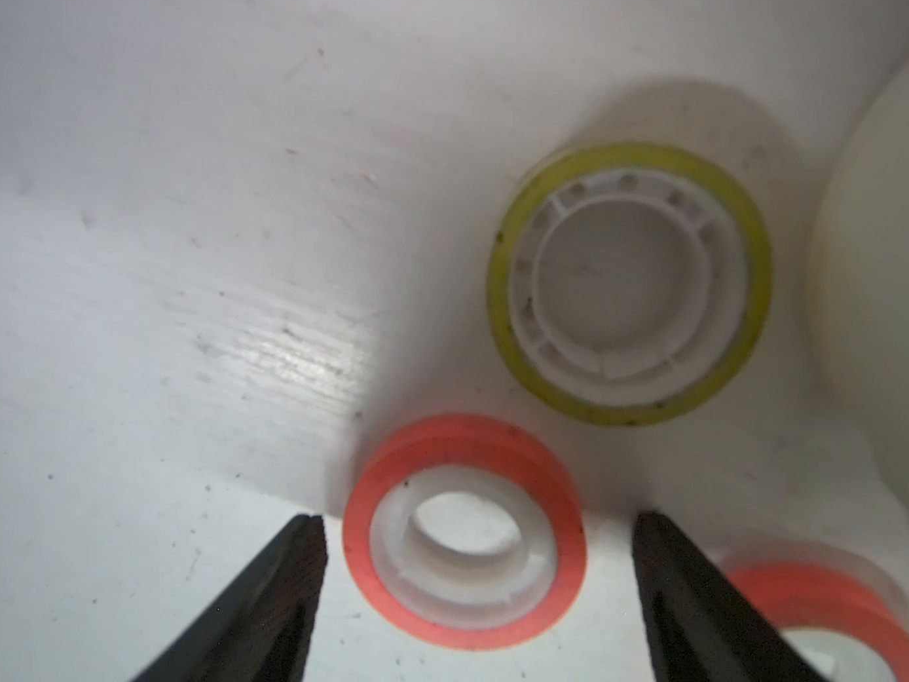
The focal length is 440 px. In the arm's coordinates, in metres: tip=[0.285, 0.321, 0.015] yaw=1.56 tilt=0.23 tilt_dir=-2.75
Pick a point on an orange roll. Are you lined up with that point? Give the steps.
Orange roll: pixel (391, 480)
Where the gripper would land: (480, 517)
Gap right in the image ≈ -0.018 m
Gap up in the image ≈ 0.013 m
Image right, in the arm's axes = (cos(yaw), sin(yaw)) = (cos(1.56), sin(1.56)) = (0.011, 1.000)
Image up, in the arm's axes = (-sin(yaw), cos(yaw)) = (-1.000, 0.011)
Move = gap right · image right + gap up · image up = -0.018 · (0.011, 1.000) + 0.013 · (-1.000, 0.011) = (-0.013, -0.018) m
Target = tip + move = (0.285, 0.321) + (-0.013, -0.018) = (0.272, 0.303) m
Distance to move = √((-0.013)² + (-0.018)²) = 0.022 m
Lined up (within 0.02 m)? 0.022 ≥ 0.02, so no
